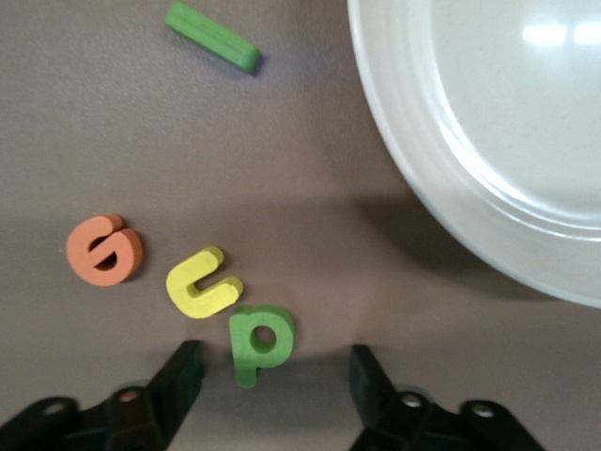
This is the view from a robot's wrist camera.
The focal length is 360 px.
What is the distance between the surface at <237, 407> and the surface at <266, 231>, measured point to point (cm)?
7.8 centimeters.
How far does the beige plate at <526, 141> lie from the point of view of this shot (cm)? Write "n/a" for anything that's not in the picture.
12.3 centimeters.
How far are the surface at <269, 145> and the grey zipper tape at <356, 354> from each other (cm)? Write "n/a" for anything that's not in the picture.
n/a
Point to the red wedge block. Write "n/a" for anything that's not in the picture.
n/a
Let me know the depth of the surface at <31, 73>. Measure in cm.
12.9 centimeters.
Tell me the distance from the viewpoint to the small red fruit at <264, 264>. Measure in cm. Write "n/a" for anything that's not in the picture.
n/a
